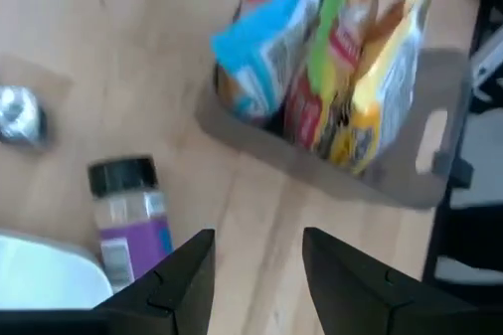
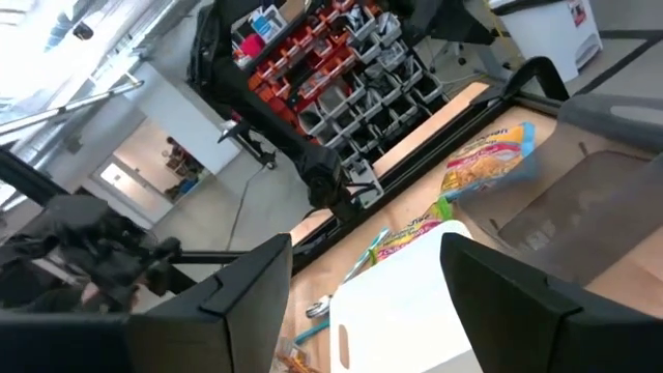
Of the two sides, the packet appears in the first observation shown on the right.
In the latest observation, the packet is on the right.
